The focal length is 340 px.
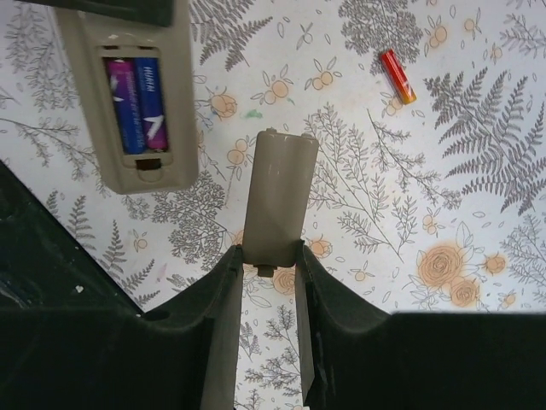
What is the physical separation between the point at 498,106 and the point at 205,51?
24.1cm

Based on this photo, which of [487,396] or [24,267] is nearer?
[487,396]

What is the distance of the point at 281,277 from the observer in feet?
0.95

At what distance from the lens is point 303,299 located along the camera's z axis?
0.337 feet

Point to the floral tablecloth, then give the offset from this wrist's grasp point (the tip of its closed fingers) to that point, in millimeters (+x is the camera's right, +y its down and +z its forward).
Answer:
[478,171], offset (179, -52, 139)

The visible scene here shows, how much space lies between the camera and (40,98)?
9.18 inches

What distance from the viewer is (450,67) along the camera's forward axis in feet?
0.86

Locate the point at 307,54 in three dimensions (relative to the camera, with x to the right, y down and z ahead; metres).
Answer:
(0.025, -0.115, 0.248)

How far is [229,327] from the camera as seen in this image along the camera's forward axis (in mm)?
90

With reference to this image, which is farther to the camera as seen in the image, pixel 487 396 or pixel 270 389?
pixel 270 389

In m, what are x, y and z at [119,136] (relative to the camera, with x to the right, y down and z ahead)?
(-0.071, -0.033, 0.152)

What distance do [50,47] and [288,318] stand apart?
276 millimetres

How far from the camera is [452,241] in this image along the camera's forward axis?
0.30 meters

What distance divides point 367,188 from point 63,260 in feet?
0.83

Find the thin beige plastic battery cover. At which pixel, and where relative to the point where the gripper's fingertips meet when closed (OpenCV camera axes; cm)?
(277, 179), offset (0.3, -3.1, -0.9)

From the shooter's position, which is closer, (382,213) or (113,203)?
(113,203)

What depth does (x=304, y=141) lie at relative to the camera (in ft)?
0.46

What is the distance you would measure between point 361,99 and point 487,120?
11.3 centimetres

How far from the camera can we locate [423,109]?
26.9cm
